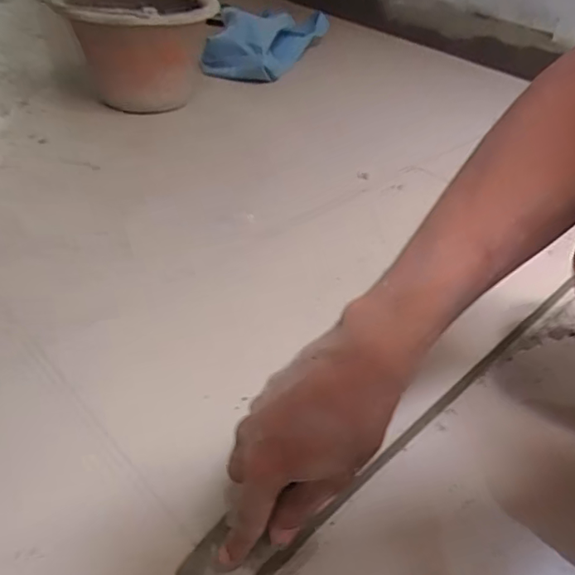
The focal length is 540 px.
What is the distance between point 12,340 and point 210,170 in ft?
1.407

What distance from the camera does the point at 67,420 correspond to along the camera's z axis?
0.457m

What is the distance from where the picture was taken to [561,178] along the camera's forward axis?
0.992 feet

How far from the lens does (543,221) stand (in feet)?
1.009

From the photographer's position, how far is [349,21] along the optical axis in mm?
1316

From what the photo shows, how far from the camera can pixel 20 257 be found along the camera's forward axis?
2.061ft

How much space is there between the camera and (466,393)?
516 mm

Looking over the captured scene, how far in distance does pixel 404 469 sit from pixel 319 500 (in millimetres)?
158

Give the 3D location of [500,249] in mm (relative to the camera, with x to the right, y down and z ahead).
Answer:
(121, -21, 305)

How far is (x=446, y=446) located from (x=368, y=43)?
1049mm

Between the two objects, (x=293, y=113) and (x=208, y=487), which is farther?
(x=293, y=113)

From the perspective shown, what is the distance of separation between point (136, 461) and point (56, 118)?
2.072ft

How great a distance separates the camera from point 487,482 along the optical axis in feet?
1.481

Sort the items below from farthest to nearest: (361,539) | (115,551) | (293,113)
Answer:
(293,113) > (361,539) > (115,551)

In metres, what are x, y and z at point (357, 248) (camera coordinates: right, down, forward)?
(0.089, -0.050, 0.683)

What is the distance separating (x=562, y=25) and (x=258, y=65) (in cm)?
62.1

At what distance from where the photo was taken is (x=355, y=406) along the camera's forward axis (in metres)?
0.293

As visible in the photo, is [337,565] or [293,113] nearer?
[337,565]

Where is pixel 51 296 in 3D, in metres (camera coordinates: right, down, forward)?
(-0.248, 0.009, 0.566)

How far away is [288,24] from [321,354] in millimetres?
1061

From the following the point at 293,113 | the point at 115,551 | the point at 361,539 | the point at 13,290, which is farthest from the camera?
the point at 293,113

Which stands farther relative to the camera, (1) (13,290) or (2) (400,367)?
(1) (13,290)

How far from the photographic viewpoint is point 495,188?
0.999ft
